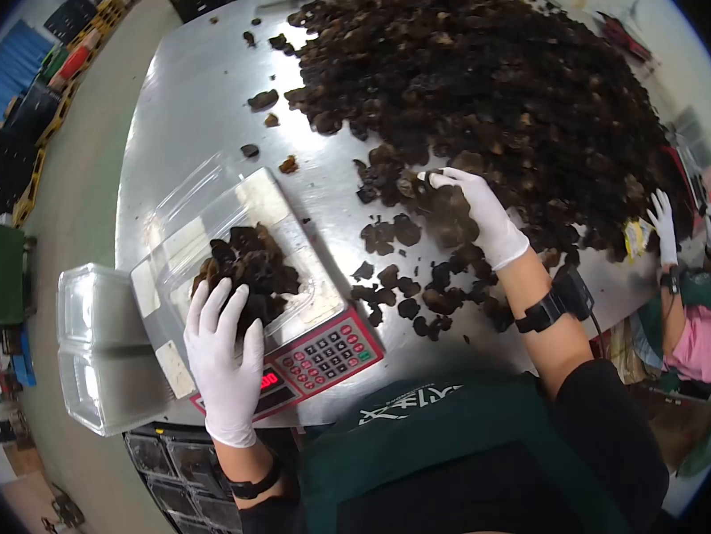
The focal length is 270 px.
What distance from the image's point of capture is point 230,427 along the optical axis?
22.7 cm

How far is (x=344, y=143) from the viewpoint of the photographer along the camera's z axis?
0.452m

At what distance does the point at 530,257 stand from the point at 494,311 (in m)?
0.138

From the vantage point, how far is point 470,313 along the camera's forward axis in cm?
40.5

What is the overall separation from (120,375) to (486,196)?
56.8 cm

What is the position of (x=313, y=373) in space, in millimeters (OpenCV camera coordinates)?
(-58, 146, 355)

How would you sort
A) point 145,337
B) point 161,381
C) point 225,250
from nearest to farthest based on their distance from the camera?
1. point 225,250
2. point 145,337
3. point 161,381

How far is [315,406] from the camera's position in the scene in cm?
40.4

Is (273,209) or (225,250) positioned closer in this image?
(225,250)

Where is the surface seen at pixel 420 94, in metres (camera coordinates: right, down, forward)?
(0.120, -0.309, 0.411)

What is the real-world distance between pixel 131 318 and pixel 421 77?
0.632 m

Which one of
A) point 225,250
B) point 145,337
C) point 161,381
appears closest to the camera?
point 225,250

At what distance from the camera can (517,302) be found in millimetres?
305

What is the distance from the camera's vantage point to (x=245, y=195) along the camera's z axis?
1.077 feet

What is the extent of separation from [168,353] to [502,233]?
0.479 meters

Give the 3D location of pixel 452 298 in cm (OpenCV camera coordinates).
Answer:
(14.3, 4.7, 38.6)

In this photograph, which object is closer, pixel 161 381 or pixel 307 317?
pixel 307 317

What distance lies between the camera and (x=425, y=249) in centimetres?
42.2

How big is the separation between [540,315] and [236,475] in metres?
0.427

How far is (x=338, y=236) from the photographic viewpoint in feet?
1.420

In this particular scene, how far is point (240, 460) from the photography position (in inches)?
9.66

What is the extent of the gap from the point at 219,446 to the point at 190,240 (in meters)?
0.274
